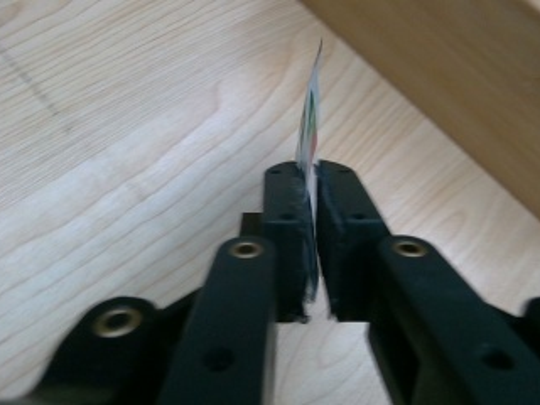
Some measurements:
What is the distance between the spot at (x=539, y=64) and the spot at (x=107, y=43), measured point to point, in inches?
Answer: 7.7 inches
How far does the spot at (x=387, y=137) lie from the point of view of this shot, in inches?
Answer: 7.4 inches
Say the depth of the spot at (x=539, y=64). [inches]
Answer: 5.6 inches
